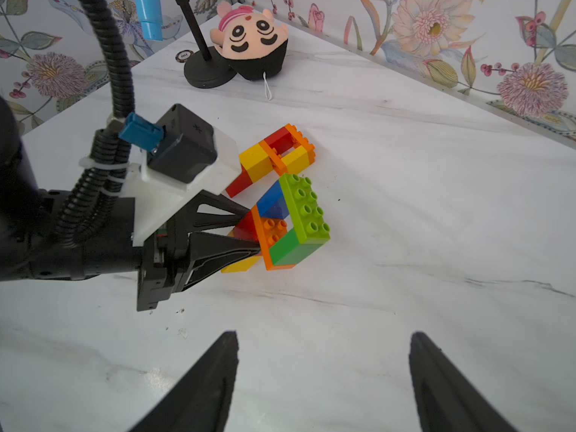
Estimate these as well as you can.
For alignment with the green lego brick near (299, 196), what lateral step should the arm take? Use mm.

left 21 millimeters

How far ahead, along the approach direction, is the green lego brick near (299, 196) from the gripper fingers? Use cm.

about 13 centimeters

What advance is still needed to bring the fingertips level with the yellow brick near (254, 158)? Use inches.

about 12 inches

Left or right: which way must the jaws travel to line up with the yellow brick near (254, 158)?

left

